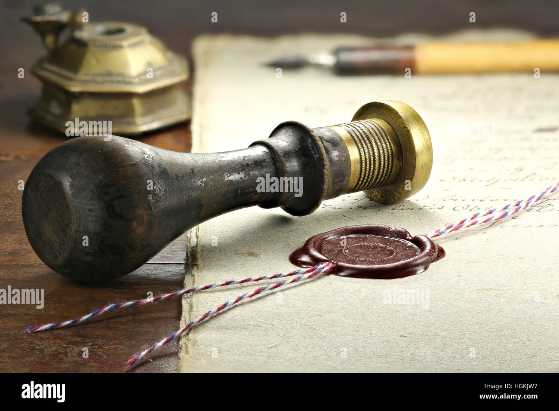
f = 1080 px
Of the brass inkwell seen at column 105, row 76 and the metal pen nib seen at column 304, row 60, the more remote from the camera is the metal pen nib.
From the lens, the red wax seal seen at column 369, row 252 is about 24.4 centimeters away.
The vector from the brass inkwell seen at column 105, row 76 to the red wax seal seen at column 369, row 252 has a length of 11.9 centimeters.
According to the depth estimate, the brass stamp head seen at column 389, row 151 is 26.2 centimeters from the camera.
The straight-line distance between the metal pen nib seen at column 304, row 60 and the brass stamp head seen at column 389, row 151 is 16.5 centimeters.
